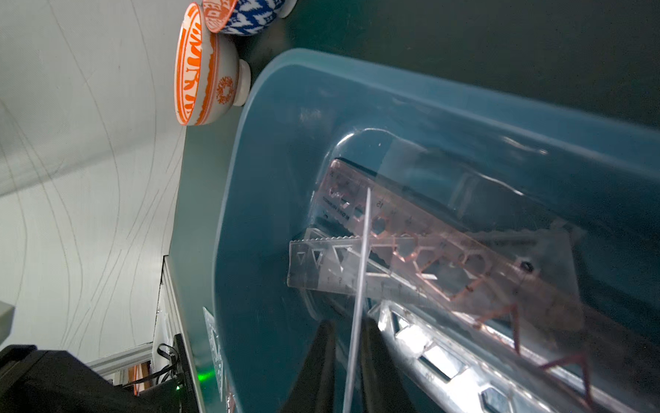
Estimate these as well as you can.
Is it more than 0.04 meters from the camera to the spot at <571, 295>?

Yes.

